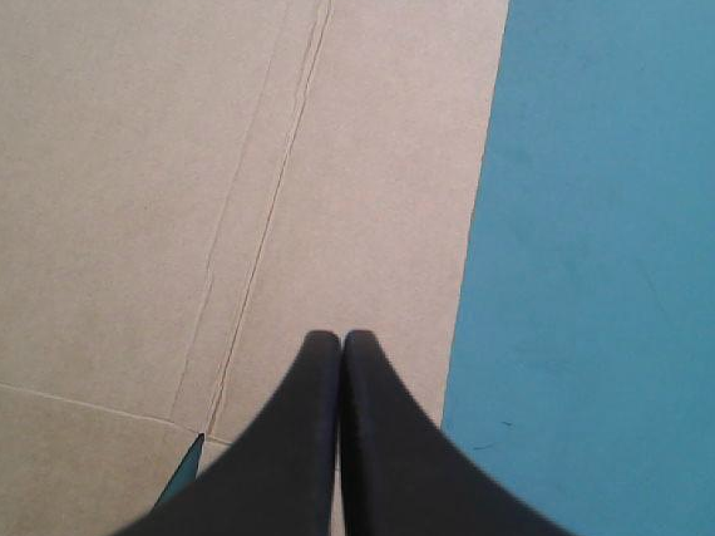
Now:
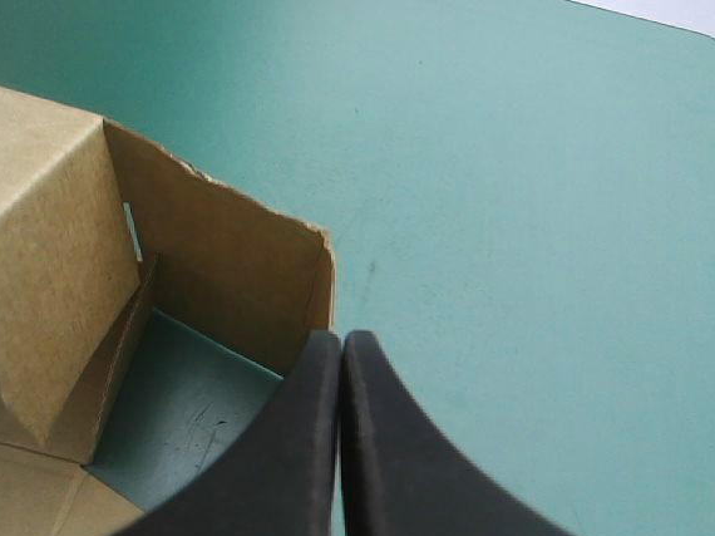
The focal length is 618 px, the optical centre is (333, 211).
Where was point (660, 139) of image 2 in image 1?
out of view
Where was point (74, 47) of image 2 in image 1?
out of view
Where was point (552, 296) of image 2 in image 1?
[641, 49]
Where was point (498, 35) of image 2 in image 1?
out of view
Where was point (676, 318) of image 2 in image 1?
out of view
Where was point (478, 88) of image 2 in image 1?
out of view
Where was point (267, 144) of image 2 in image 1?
out of view
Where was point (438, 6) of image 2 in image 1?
out of view
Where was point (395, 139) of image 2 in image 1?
out of view
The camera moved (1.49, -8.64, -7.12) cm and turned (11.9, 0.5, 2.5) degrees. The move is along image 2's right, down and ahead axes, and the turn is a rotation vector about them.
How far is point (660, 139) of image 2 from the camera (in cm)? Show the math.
In image 1: out of view, so can't triangulate
Depth ≈ 54.4 cm
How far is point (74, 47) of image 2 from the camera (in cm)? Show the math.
In image 1: out of view, so can't triangulate
Depth ≈ 50.8 cm
